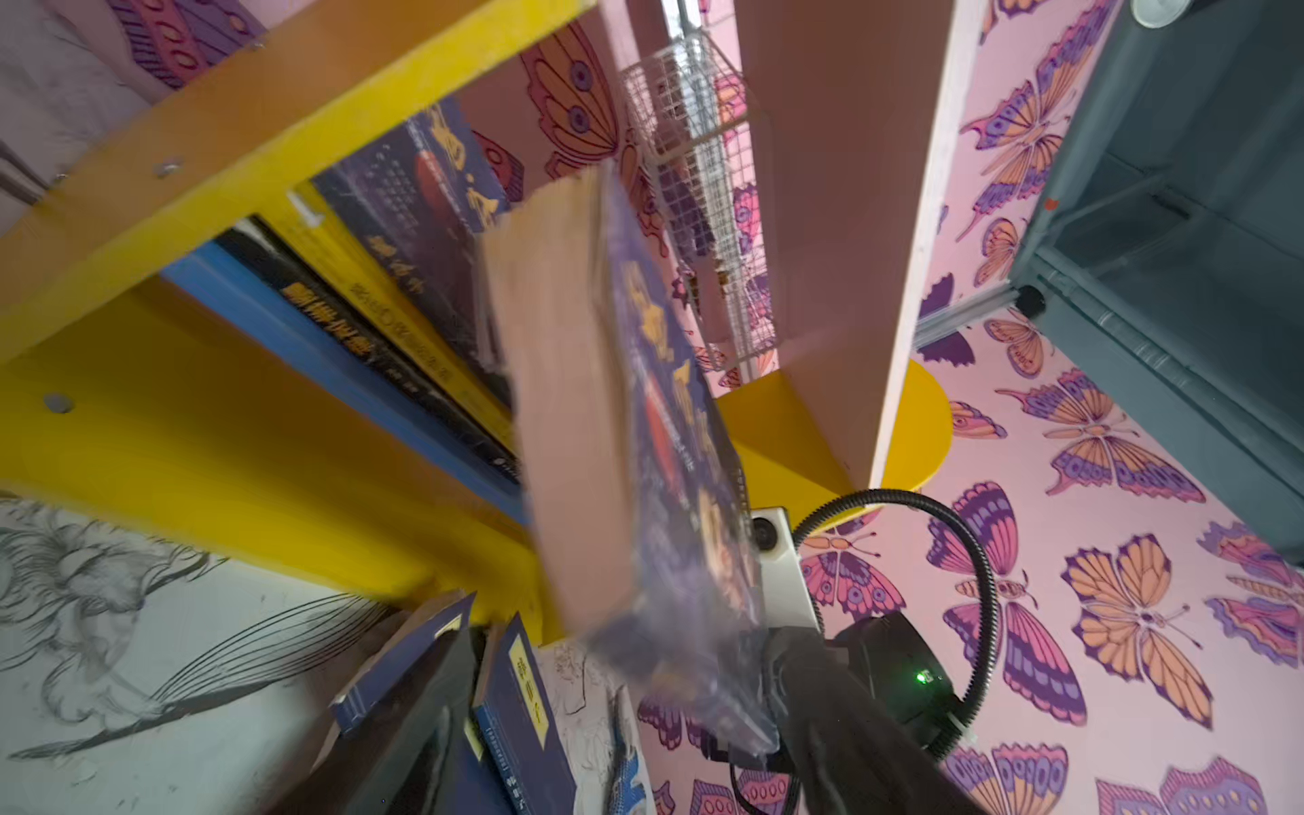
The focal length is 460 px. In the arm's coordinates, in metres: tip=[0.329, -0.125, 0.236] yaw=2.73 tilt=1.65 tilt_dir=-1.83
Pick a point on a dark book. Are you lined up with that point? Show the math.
Dark book: pixel (251, 242)
Going straight down, the gripper lands: below the picture
Error right in the picture ≈ -0.125 m
Error up in the picture ≈ 0.087 m
Picture right, in the arm's axes = (cos(yaw), sin(yaw)) = (cos(2.73), sin(2.73)) = (-0.916, 0.400)
Picture up, in the arm's axes = (-sin(yaw), cos(yaw)) = (-0.400, -0.916)
Move = error right × picture right + error up × picture up = -0.125 × (-0.916, 0.400) + 0.087 × (-0.400, -0.916) = (0.080, -0.130) m
Goal = tip + move = (0.329, -0.125) + (0.080, -0.130) = (0.409, -0.255) m
Distance to move = √(0.080² + (-0.130)²) = 0.153 m
Lined up (within 0.02 m)? 0.153 ≥ 0.02, so no
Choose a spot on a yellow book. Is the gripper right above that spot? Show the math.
Yellow book: pixel (301, 216)
Going straight down, the gripper lands: below the picture
Error right in the picture ≈ -0.125 m
Error up in the picture ≈ 0.093 m
Picture right, in the arm's axes = (cos(yaw), sin(yaw)) = (cos(2.73), sin(2.73)) = (-0.916, 0.400)
Picture up, in the arm's axes = (-sin(yaw), cos(yaw)) = (-0.400, -0.916)
Move = error right × picture right + error up × picture up = -0.125 × (-0.916, 0.400) + 0.093 × (-0.400, -0.916) = (0.077, -0.135) m
Goal = tip + move = (0.329, -0.125) + (0.077, -0.135) = (0.406, -0.260) m
Distance to move = √(0.077² + (-0.135)²) = 0.155 m
Lined up (within 0.02 m)? 0.155 ≥ 0.02, so no
